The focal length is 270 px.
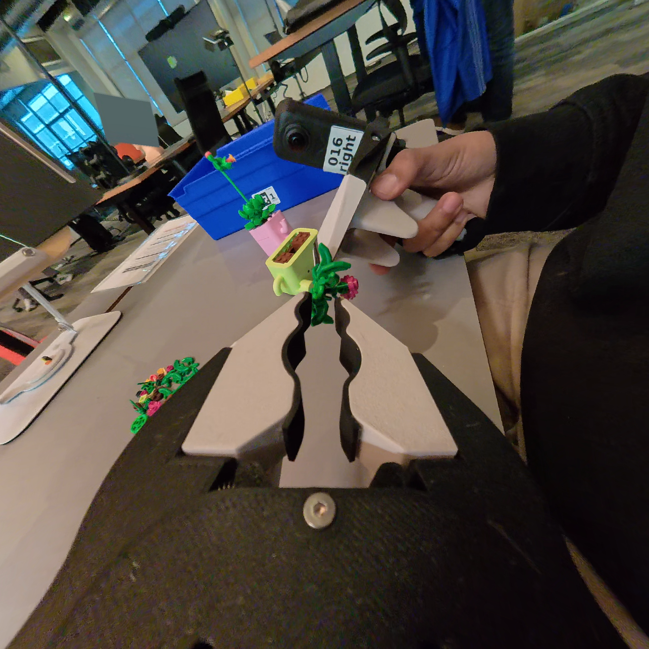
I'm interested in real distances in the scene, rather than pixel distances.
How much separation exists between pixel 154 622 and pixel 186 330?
13.73 inches

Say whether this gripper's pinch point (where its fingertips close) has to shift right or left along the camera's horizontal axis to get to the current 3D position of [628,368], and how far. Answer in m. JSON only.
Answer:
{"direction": "right", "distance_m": 0.142}

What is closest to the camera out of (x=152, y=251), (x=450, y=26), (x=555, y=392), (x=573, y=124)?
(x=555, y=392)

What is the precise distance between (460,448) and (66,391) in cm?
49.5

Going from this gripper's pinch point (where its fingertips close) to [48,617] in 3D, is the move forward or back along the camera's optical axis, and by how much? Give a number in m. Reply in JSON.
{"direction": "back", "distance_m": 0.111}

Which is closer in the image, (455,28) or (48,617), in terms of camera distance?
(48,617)

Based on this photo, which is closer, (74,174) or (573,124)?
(573,124)

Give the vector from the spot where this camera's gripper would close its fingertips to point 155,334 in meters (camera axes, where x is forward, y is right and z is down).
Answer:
(0.224, -0.234, 0.029)

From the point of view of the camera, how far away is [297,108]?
0.226m

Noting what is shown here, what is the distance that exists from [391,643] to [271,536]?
22 mm

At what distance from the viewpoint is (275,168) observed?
1.397 feet

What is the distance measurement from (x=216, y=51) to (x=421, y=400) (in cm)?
650.1

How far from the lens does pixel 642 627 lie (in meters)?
0.103

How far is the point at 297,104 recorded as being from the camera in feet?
0.755

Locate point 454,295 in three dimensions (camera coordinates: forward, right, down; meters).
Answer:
(0.219, 0.105, -0.023)

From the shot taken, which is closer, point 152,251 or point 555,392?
point 555,392

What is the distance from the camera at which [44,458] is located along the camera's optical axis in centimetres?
29.3

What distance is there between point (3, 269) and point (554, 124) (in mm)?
576

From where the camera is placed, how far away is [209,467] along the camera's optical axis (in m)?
0.060

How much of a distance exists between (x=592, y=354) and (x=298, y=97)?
18.678 feet

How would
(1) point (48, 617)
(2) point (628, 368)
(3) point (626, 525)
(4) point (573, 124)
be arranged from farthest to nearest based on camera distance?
(4) point (573, 124) > (2) point (628, 368) > (3) point (626, 525) > (1) point (48, 617)

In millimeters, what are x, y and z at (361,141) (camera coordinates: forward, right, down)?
(177, 24, -119)

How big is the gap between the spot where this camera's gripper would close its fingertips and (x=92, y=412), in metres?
0.333

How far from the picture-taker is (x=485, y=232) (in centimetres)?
24.1

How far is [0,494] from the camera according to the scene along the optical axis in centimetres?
28.2

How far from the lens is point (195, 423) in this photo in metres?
0.070

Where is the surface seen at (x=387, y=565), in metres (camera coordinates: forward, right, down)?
(0.044, 0.010, 0.039)
